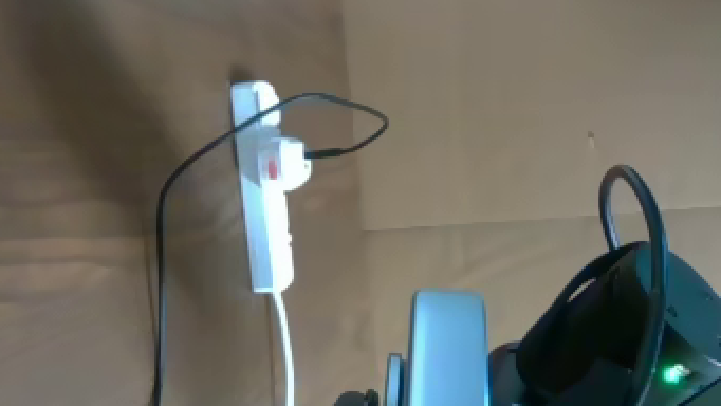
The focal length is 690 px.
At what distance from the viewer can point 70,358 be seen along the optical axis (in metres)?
0.430

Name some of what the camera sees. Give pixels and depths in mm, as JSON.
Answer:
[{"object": "cardboard wall", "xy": [637, 64], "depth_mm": 970}]

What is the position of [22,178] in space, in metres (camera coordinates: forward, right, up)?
(0.402, -0.191, 0.014)

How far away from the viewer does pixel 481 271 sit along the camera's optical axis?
1087 mm

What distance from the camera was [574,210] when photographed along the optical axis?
3.366 ft

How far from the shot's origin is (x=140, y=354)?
0.501m

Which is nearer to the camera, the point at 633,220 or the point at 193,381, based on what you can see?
the point at 193,381

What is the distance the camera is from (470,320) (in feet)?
0.309

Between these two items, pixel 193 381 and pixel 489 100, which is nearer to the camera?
pixel 193 381

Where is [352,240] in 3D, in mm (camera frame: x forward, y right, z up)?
(1052, -11, -56)

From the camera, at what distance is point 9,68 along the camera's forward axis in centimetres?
39.8

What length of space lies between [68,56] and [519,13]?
2.409 ft

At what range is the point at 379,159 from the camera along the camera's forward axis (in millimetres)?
1114

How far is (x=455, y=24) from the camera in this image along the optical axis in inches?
41.27

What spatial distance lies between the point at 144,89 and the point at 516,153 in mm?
654

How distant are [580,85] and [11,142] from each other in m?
0.812

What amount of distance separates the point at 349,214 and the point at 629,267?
80.6 cm
